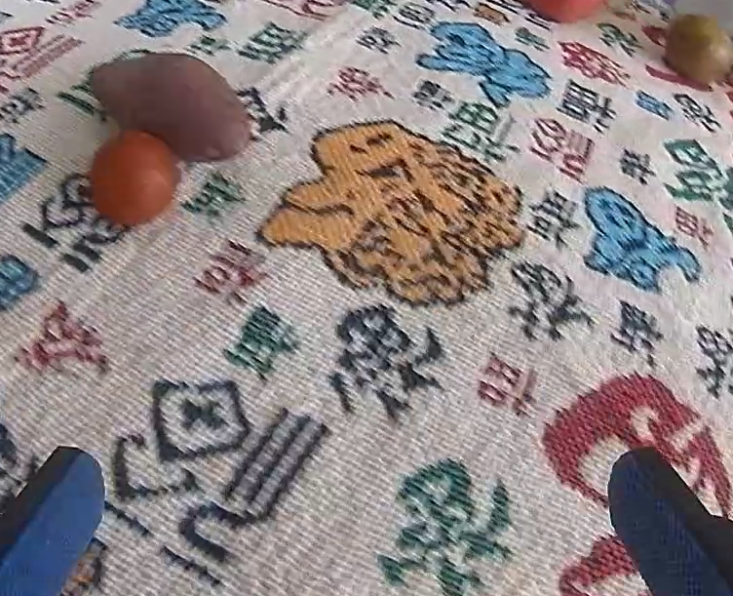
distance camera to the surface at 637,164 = 0.272 m
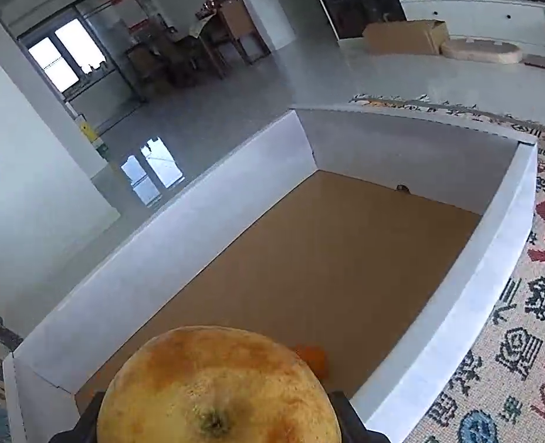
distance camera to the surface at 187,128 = 2.920 m
